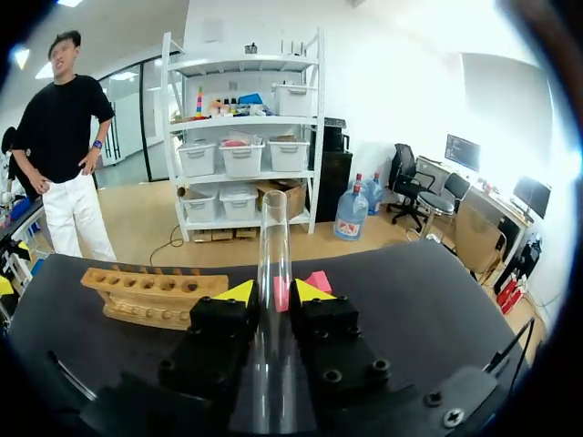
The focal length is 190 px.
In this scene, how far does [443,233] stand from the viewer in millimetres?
1631

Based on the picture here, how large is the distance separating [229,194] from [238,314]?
1.494 meters

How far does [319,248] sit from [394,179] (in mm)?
1153

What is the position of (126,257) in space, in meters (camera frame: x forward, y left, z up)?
(1.325, 1.419, -0.422)

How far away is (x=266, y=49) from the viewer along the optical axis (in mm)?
1068

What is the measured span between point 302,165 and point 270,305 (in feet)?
4.532

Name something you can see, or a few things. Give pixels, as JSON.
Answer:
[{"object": "clear test tube", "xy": [272, 228]}]

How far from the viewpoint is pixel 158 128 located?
2.565m

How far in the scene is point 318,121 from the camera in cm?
126.8

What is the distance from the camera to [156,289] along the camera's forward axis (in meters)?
0.182

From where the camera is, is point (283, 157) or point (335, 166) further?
point (335, 166)

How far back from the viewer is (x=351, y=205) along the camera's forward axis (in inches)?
59.11

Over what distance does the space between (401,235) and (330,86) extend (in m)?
1.657

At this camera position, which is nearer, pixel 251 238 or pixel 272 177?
pixel 272 177

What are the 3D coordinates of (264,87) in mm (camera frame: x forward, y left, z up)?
(1501, 137, 1139)

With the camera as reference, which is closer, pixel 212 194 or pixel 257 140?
pixel 257 140

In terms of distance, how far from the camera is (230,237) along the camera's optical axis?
161.2 centimetres

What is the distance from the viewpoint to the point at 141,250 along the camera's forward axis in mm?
1424
